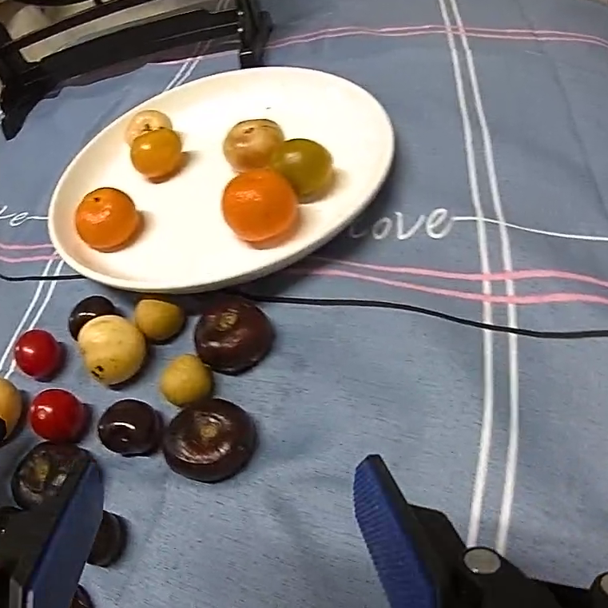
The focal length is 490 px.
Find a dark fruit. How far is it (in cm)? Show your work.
Pixel: (208, 444)
Opposite edges: (171, 421), (249, 460)
Size in pixels = sqrt((249 - 171)**2 + (460 - 421)**2) = 87 px
Actual size ~ 4.2 cm
Distance = focal length * actual size / size in pixels = 490 * 4.2 / 87 = 23.7 cm
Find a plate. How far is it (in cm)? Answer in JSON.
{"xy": [186, 249], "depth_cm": 32.2}
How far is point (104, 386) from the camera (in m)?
0.287
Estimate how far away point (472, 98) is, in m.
0.320
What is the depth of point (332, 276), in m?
0.272
